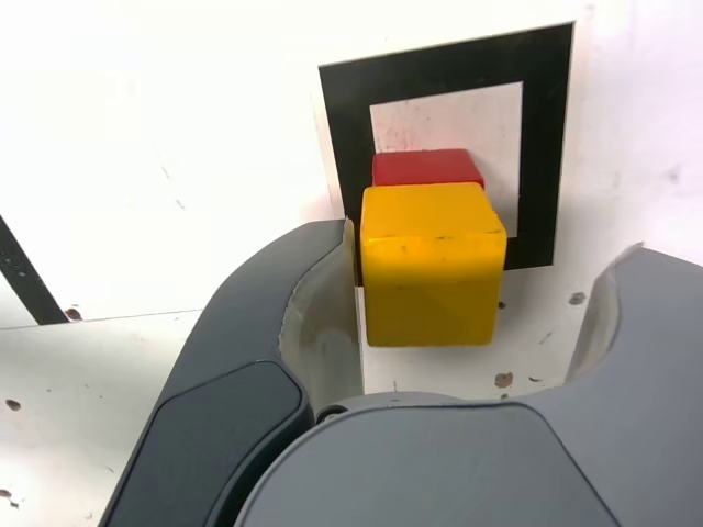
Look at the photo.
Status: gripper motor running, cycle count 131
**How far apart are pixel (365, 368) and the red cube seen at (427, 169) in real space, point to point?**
13.4 cm

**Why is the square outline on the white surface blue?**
The square outline is actually black, not blue.

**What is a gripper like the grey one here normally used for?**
It is normally used for grasping, holding and moving objects.

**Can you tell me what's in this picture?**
A yellow block and a red block sit by a black square outline on a scuffed white surface, with the grey fingers of a gripper around the nearer block.

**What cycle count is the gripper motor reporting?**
131 cycles

